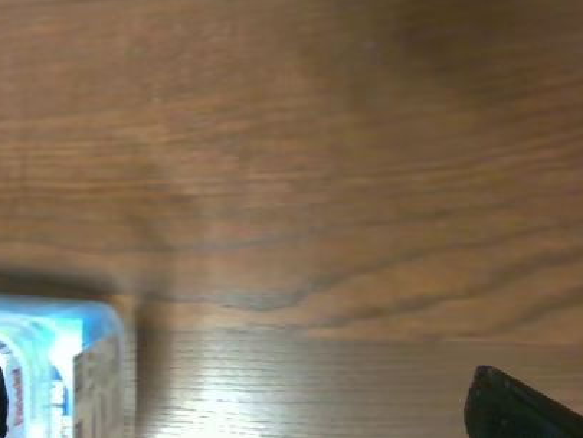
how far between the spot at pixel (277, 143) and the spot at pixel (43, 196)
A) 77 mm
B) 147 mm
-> B) 147 mm
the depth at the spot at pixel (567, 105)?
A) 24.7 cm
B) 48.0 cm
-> A) 24.7 cm
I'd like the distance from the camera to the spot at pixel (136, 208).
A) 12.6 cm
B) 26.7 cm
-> B) 26.7 cm
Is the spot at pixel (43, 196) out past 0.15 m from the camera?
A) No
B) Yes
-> B) Yes
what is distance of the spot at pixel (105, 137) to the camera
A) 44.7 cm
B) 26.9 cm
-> B) 26.9 cm
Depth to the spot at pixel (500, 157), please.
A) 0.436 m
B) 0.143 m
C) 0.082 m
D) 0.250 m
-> D) 0.250 m
